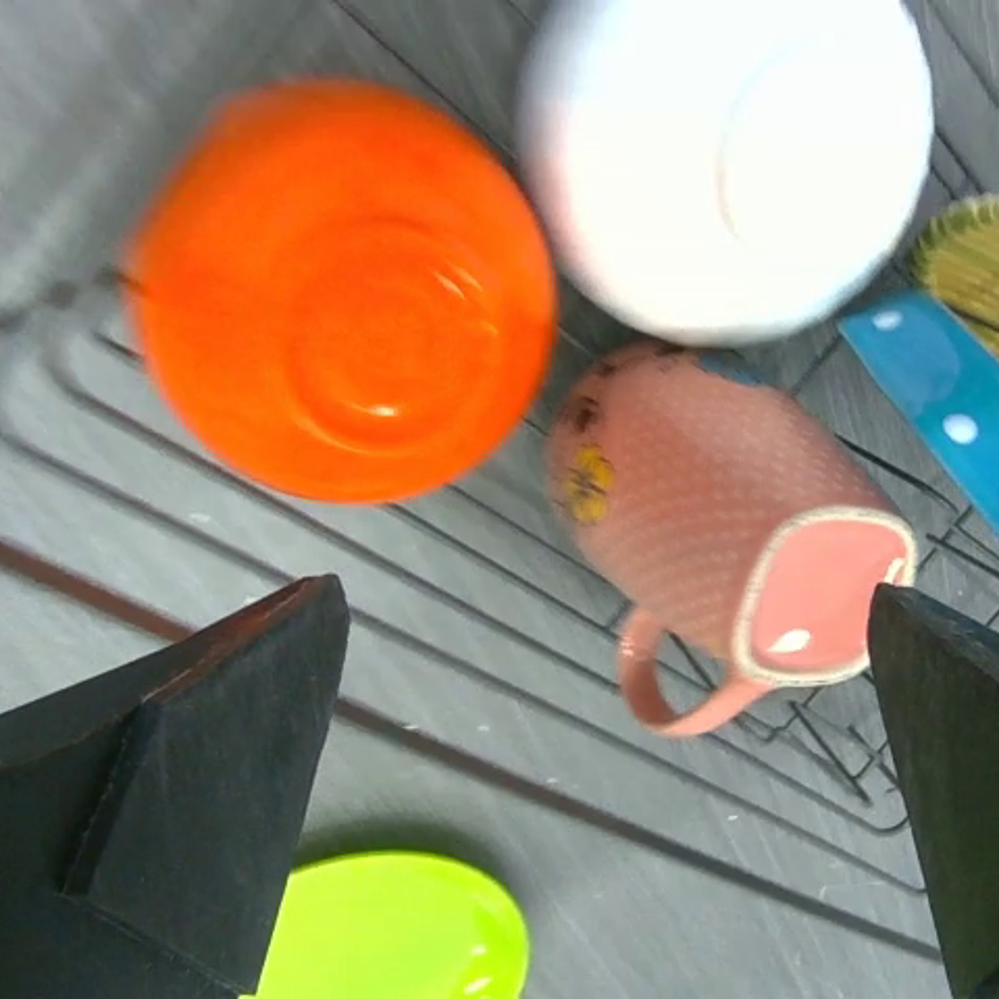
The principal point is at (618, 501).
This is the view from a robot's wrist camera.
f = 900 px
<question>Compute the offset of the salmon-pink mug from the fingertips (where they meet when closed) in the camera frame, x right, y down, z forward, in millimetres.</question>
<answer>(30, -14, 64)</answer>
